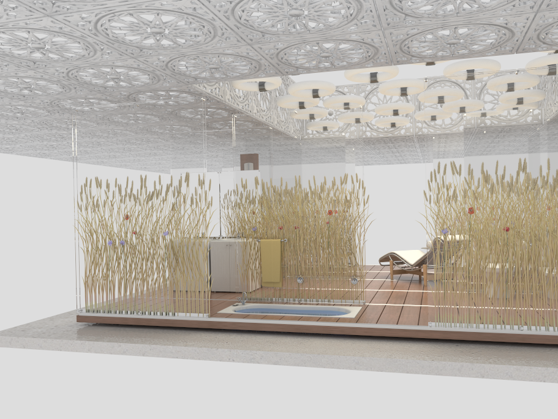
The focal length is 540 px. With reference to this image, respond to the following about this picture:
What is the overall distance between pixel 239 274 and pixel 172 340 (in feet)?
5.84

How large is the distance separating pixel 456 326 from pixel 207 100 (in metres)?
4.35

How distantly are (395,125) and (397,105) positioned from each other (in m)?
2.08

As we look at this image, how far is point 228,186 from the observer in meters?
8.94

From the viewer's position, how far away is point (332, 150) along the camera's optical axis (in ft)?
23.7

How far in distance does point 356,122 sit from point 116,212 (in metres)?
3.27

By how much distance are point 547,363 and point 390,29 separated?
327 cm

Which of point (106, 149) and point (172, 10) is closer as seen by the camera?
point (172, 10)

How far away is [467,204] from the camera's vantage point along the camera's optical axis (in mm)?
5573

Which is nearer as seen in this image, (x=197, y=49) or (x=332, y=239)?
(x=197, y=49)

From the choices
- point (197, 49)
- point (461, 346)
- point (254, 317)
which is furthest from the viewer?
point (254, 317)

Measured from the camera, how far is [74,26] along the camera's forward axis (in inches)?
175

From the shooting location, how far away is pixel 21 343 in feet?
20.6

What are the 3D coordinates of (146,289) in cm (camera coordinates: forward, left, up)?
(659, 162, -97)

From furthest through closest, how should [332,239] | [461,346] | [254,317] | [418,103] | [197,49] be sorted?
[418,103]
[332,239]
[254,317]
[461,346]
[197,49]

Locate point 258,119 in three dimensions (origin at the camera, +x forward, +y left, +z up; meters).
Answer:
(7.50, 0.28, 1.24)

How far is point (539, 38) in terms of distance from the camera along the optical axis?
507cm

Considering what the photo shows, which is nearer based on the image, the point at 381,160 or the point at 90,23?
the point at 90,23

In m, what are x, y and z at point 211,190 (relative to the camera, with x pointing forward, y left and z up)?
(9.03, 1.13, 0.32)

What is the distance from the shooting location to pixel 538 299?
539 cm

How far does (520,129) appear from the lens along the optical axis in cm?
543

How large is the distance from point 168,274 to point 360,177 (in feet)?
9.01

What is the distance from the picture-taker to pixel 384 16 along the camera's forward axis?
4400 mm
